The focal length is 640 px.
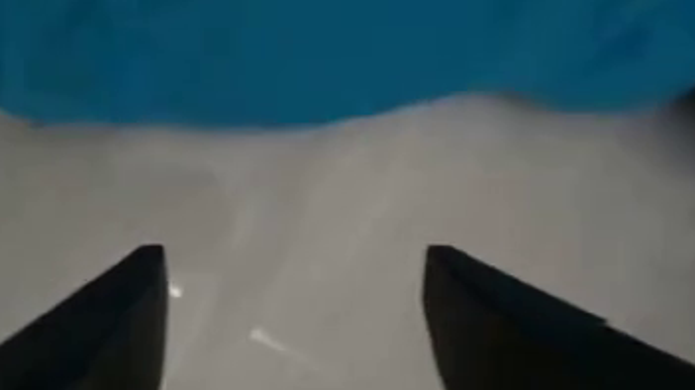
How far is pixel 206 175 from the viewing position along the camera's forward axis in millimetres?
200

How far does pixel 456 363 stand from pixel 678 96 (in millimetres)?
232

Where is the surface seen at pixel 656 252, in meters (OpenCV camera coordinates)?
(0.125, 0.023, 0.285)

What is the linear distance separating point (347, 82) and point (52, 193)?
10.0 cm

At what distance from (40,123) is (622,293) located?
0.759 ft

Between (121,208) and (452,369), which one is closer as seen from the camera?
(452,369)

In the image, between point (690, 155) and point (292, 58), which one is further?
point (690, 155)

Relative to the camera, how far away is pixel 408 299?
0.770 feet

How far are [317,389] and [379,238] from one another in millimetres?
55

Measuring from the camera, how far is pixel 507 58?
23.2cm

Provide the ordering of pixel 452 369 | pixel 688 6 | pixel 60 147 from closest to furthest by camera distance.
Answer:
pixel 452 369 < pixel 60 147 < pixel 688 6

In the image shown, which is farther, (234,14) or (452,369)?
(234,14)

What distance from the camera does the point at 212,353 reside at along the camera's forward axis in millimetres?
204

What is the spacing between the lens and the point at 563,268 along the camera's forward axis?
0.264 metres

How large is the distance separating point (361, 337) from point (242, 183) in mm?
69

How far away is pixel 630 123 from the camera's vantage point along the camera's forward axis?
27.5 centimetres

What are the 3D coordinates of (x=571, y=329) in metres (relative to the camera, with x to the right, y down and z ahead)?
(0.026, 0.016, 0.080)

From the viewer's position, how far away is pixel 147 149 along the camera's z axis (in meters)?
0.191

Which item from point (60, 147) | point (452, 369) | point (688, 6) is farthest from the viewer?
point (688, 6)

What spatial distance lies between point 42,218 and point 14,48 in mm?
50

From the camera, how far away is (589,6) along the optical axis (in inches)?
9.39

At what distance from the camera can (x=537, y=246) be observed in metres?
0.258

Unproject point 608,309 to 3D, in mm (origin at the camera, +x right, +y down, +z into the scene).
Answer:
(103, 46, 276)
